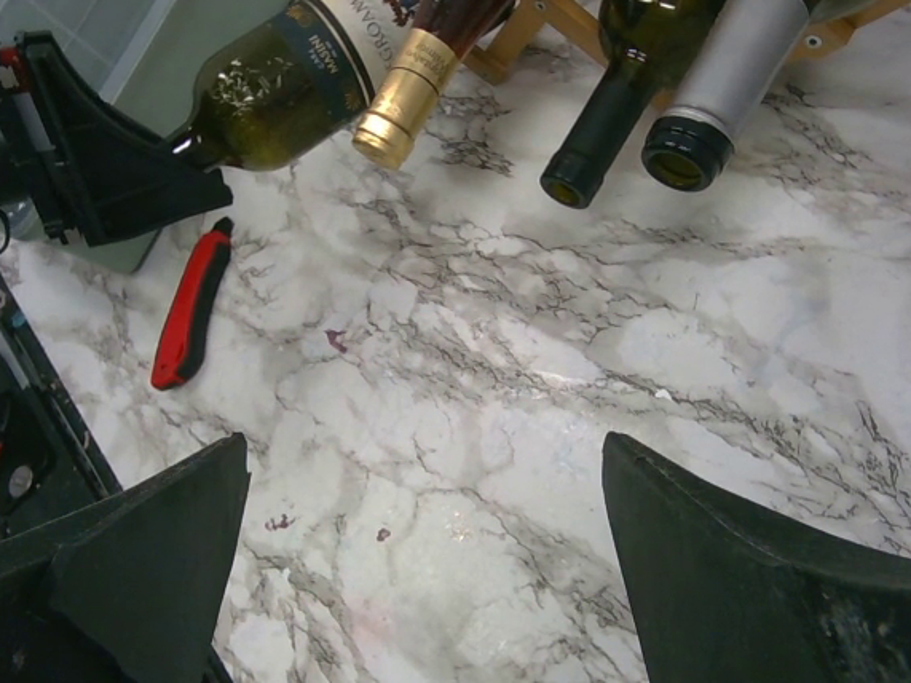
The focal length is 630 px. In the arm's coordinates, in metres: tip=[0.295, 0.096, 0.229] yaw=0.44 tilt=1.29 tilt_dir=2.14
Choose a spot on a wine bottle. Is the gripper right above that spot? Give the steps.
Wine bottle: pixel (299, 77)
Going straight down, the gripper lands at: (604, 548)
Offset right in the image ≈ -0.120 m
Offset up in the image ≈ 0.253 m
Image right, in the arm's axes = (cos(yaw), sin(yaw)) = (cos(0.44), sin(0.44)) = (0.905, 0.426)
Image up, in the arm's axes = (-sin(yaw), cos(yaw)) = (-0.426, 0.905)
Move = offset right × image right + offset up × image up = -0.120 × (0.905, 0.426) + 0.253 × (-0.426, 0.905) = (-0.216, 0.178) m
New position = tip + move = (0.295, 0.096) + (-0.216, 0.178) = (0.079, 0.274) m
Distance to move = √((-0.216)² + 0.178²) = 0.280 m
Lined up (within 0.02 m)? 0.280 ≥ 0.02, so no
